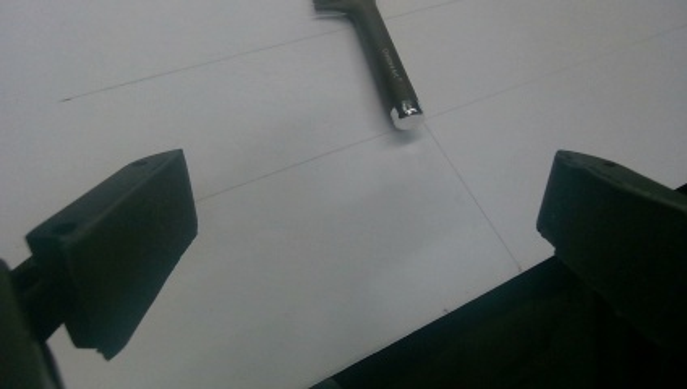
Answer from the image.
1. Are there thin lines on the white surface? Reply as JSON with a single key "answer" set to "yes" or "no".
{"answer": "yes"}
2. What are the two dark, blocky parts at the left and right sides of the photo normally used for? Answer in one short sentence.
They are used for gripping and holding things.
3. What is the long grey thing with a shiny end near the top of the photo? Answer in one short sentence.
It looks like a metal handle, partly cut off by the top of the photo.
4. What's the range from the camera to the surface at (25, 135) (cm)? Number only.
19.2
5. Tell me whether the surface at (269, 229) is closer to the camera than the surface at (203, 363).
No
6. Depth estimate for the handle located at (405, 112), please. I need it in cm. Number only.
20.6
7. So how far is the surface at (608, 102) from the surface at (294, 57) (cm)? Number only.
22.7
